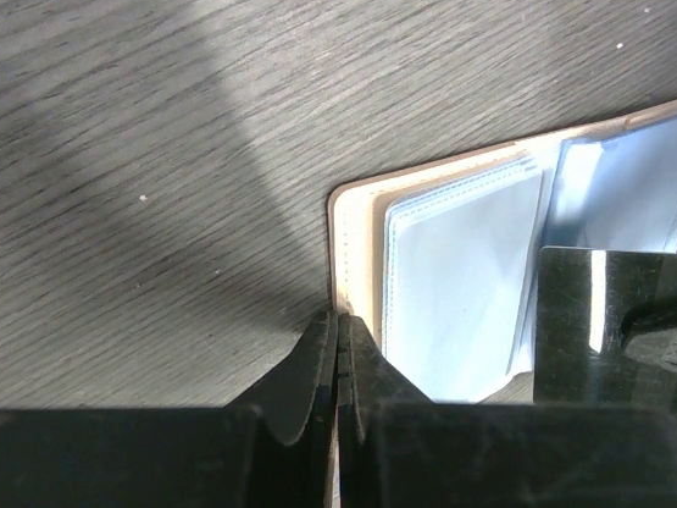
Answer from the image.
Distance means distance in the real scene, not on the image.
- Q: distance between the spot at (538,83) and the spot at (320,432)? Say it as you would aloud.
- one hundred fifteen millimetres
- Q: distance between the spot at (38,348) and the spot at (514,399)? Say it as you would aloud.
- one hundred ninety-seven millimetres
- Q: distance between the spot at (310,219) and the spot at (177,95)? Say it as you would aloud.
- forty-four millimetres
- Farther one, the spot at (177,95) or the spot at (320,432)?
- the spot at (177,95)
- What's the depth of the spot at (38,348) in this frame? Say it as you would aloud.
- one hundred fourteen millimetres
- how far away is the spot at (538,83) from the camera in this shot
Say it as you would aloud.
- one hundred forty-four millimetres
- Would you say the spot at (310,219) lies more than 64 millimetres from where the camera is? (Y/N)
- Y
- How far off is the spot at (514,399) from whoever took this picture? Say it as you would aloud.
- two hundred thirty-eight millimetres
